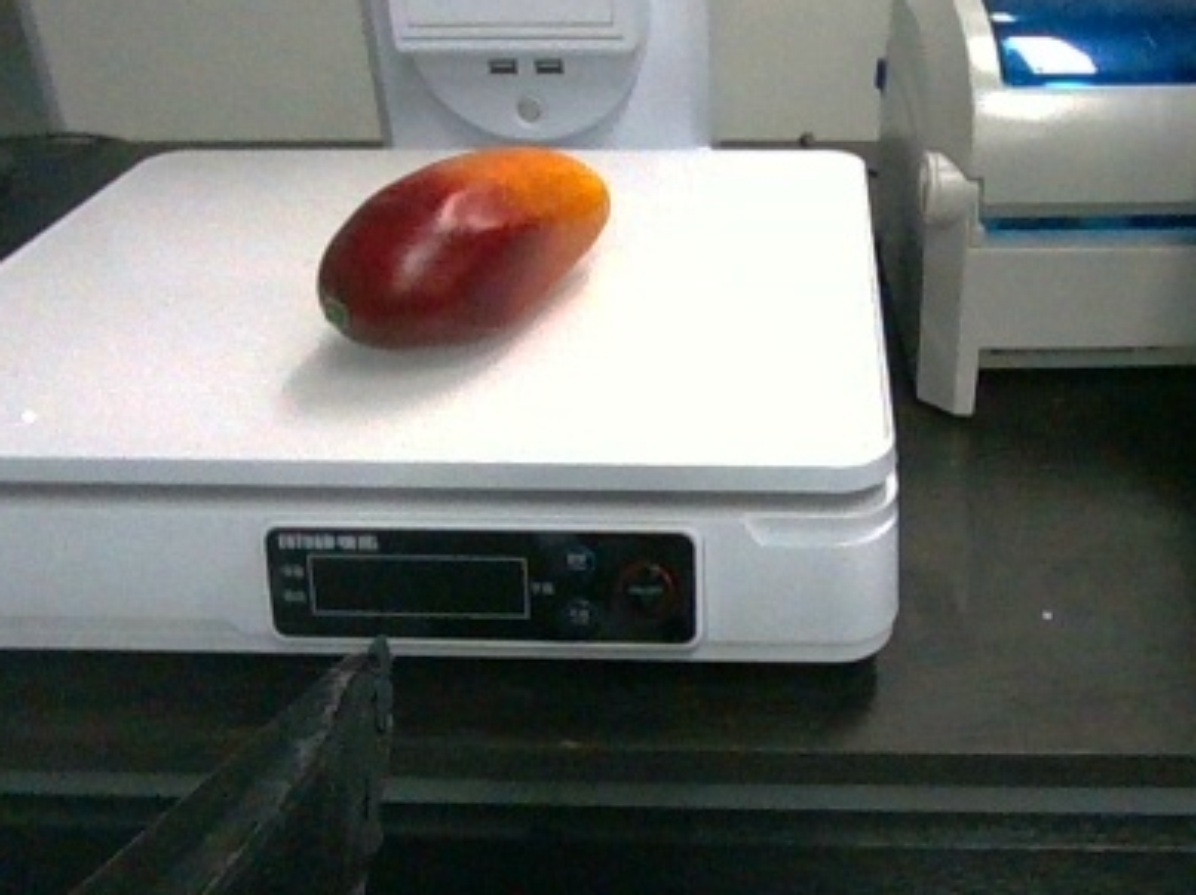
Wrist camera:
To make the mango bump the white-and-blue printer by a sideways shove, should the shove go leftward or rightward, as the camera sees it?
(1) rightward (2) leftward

(1) rightward

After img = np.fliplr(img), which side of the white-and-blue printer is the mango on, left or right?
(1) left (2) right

(2) right

